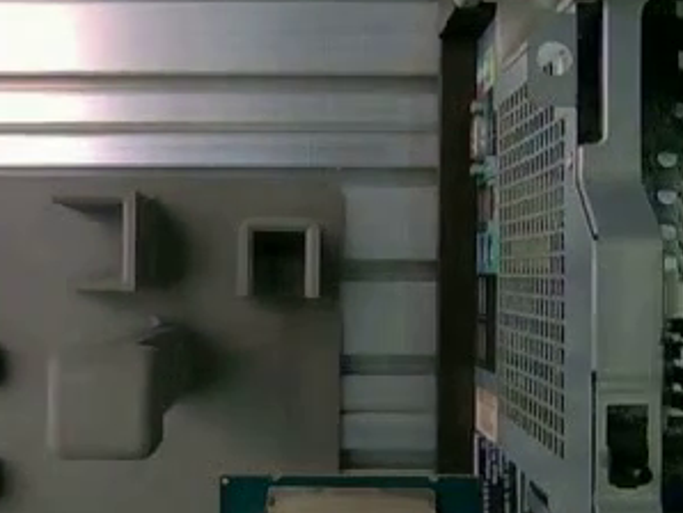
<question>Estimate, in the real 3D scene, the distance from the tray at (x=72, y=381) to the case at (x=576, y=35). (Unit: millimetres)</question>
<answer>159 millimetres</answer>
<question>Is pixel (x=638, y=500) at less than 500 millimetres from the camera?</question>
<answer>yes</answer>
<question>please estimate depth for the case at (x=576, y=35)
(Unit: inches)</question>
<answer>9.3 inches</answer>
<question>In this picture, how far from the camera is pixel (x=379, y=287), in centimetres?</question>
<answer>38.8 centimetres</answer>
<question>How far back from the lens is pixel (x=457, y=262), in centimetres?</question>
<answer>37.2 centimetres</answer>
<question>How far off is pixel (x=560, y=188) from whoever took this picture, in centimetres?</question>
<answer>24.9 centimetres</answer>
